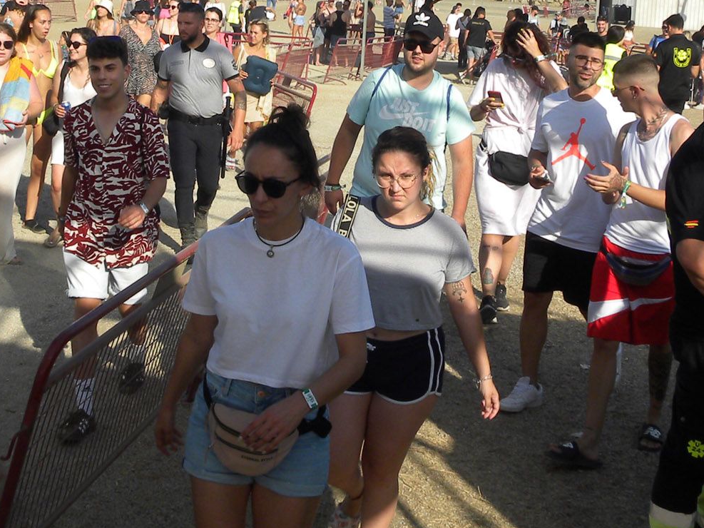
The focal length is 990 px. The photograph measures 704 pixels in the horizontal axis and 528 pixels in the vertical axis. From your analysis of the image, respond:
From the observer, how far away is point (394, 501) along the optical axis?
3755 mm

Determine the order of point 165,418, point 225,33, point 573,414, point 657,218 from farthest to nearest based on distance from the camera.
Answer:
point 225,33, point 573,414, point 657,218, point 165,418

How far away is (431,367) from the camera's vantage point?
3.63 metres

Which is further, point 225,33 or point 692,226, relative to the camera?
point 225,33

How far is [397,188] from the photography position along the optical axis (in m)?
3.55

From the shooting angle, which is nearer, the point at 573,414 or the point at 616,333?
the point at 616,333

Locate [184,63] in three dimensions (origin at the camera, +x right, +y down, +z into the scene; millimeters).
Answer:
(-1241, -1485, 7213)

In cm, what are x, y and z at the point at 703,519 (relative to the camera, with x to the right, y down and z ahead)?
(135, 98, 394)

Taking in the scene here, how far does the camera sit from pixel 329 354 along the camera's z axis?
9.76 ft

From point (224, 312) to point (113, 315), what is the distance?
141 inches

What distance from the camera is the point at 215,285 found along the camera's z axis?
2.91m

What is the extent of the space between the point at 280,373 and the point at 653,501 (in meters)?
1.64

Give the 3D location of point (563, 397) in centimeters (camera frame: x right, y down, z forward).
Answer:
(119, 75, 570)

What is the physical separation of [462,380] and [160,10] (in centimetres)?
1722

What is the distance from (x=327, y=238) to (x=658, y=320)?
7.51ft

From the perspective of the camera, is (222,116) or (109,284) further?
(222,116)

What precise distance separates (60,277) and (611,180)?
14.2ft

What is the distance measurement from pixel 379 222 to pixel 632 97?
1.63 meters

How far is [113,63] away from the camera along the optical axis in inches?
186

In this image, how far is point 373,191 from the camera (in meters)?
4.89

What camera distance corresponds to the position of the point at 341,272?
9.47 feet

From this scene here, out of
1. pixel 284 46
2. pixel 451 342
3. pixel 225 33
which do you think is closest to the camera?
pixel 451 342

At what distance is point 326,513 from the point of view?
14.6ft
